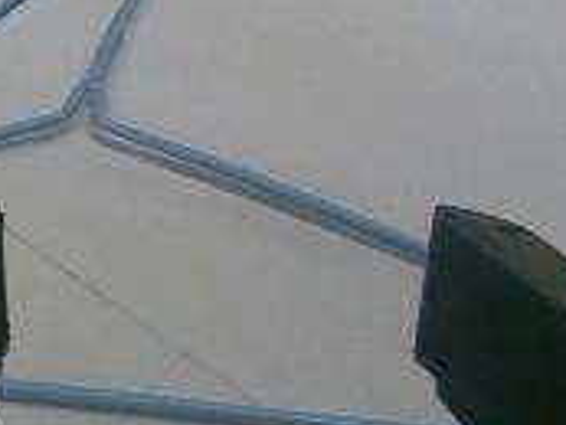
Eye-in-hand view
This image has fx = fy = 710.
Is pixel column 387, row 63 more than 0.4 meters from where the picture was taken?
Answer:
no
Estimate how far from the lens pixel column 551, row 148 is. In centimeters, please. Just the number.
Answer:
24.8
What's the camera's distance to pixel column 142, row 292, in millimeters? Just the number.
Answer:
200
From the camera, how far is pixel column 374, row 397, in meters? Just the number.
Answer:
0.187
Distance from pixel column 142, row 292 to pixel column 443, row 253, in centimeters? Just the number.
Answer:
11.6
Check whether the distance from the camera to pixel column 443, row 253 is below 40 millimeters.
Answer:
no
